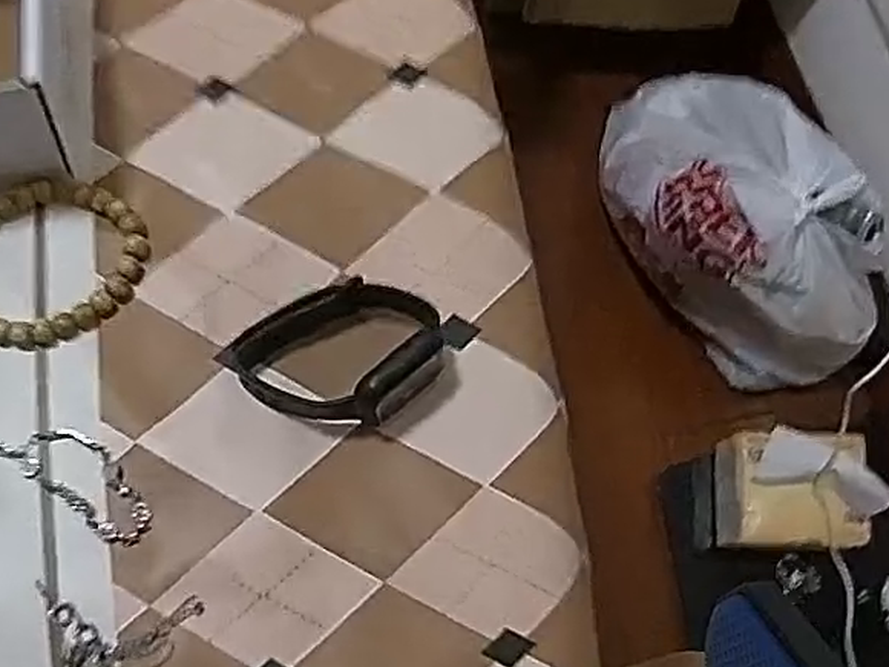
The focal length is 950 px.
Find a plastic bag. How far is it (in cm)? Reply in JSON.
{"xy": [730, 195], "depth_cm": 66.7}
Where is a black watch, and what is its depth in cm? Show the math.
Location: (414, 361)
Edge pixels: (299, 297), (390, 414)
Size in pixels = sqrt((390 - 299)^2 + (414 - 297)^2) = 148 px
Actual size ≈ 5.5 cm
Depth = focal length * actual size / size in pixels = 950 * 5.5 / 148 = 35.3 cm
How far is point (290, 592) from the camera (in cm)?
32.4
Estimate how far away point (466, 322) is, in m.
0.361
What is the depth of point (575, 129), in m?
0.903
